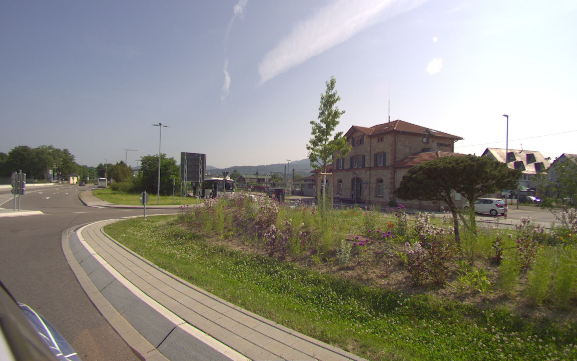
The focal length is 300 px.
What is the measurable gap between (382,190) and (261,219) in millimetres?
30146

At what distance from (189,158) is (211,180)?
7844 millimetres

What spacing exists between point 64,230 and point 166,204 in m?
22.1

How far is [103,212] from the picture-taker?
2479 centimetres

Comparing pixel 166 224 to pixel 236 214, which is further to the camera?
pixel 166 224

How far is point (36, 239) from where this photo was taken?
29.8ft

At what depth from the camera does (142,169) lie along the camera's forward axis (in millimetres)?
50675

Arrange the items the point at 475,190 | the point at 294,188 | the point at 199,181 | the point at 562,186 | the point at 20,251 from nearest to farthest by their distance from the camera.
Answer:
the point at 475,190
the point at 20,251
the point at 562,186
the point at 199,181
the point at 294,188

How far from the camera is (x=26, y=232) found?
36.6 feet

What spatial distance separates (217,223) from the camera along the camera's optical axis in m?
8.66

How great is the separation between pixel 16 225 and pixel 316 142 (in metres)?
14.4

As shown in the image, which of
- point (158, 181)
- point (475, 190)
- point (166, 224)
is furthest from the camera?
point (158, 181)

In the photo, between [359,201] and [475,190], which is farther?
[359,201]

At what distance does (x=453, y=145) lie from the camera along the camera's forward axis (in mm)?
38116

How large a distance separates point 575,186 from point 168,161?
172 ft

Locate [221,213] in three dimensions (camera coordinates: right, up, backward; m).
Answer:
(-2.17, -1.15, -10.38)

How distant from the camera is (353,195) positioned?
4147 centimetres

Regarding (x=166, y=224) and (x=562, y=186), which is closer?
(x=562, y=186)

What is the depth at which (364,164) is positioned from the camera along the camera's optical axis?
39.4m

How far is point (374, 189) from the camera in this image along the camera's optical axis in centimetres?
3760

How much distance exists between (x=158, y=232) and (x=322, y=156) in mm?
7934

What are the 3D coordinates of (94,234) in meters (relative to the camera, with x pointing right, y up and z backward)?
(-5.65, -1.60, -8.94)

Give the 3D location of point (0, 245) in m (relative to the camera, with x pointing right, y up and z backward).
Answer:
(-7.74, -1.74, -8.18)
